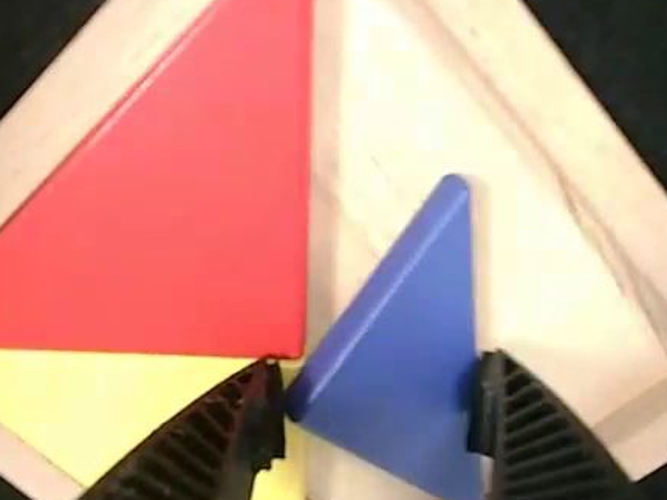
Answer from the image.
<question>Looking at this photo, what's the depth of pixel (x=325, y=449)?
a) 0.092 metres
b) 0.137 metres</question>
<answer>b</answer>
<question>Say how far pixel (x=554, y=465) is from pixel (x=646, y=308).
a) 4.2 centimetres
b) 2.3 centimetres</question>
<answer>a</answer>
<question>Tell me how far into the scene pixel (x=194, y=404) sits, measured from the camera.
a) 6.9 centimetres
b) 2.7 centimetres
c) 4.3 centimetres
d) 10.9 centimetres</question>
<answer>d</answer>
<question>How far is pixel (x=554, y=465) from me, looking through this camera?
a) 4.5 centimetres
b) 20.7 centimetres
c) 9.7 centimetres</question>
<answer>c</answer>
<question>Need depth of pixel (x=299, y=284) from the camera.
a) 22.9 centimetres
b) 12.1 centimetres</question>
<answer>b</answer>
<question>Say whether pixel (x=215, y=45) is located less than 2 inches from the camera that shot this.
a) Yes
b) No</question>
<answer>b</answer>
